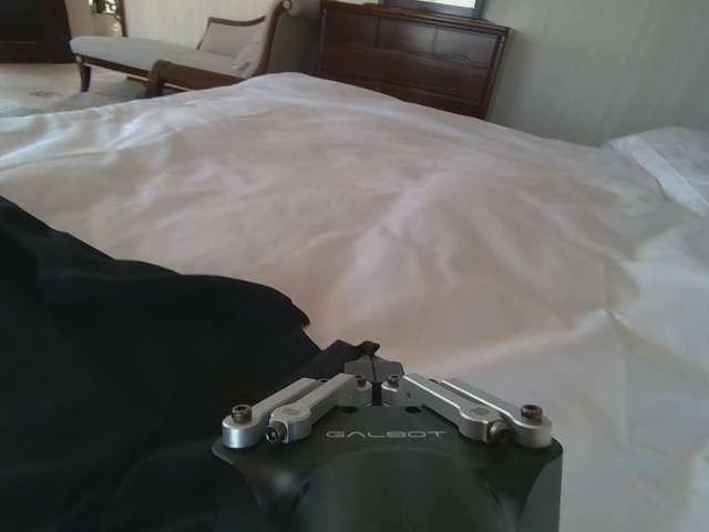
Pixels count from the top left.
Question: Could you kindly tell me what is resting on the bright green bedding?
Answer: The bedding is actually white.

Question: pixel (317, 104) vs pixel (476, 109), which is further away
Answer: pixel (476, 109)

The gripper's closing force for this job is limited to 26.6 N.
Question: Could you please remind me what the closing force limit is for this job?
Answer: The closing force limit is 26.6 N.

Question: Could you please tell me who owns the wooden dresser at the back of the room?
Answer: Sorry, the photo can't show that.

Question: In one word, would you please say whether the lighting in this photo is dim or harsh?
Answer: Dim

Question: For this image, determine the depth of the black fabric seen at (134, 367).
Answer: ~27.7 centimeters

